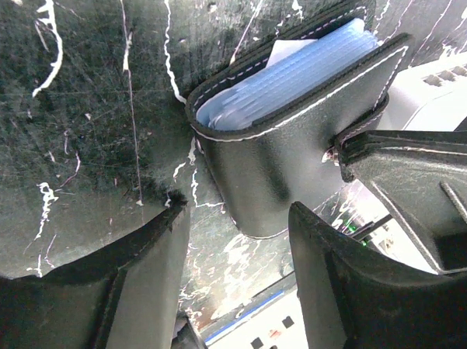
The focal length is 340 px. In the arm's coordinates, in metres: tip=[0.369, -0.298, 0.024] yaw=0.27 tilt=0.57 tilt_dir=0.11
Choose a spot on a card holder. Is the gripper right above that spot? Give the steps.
Card holder: at (284, 155)
Going straight down, the gripper lands at: (236, 205)
Error right in the picture: about 0.012 m
Error up in the picture: about 0.042 m
Picture right, in the arm's axes = (cos(yaw), sin(yaw)) = (cos(0.27), sin(0.27)) = (0.964, 0.267)
Picture up, in the arm's axes = (-sin(yaw), cos(yaw)) = (-0.267, 0.964)
Move = error right * picture right + error up * picture up = 0.012 * (0.964, 0.267) + 0.042 * (-0.267, 0.964) = (0.000, 0.044) m
New position = tip + move = (0.369, -0.298) + (0.000, 0.044) = (0.369, -0.254) m
Distance to move = sqrt(0.000^2 + 0.044^2) = 0.044 m
Lined up (within 0.02 m)? 0.044 >= 0.02, so no
